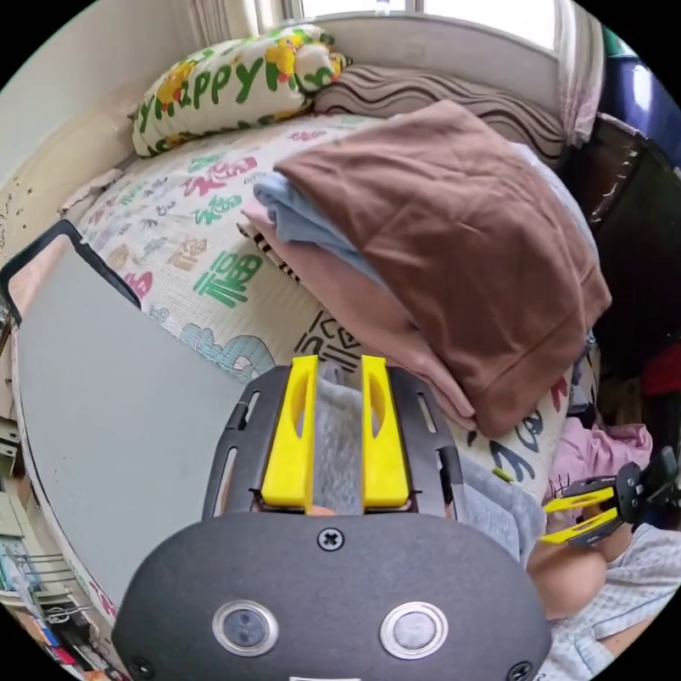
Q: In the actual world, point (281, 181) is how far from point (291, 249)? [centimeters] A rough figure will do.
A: 8 cm
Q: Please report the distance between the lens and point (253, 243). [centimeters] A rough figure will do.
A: 35 cm
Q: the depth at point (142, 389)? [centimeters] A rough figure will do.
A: 23 cm
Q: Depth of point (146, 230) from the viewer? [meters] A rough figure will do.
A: 0.43 m
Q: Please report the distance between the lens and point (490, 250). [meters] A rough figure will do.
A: 0.19 m
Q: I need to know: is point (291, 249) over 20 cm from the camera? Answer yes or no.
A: yes
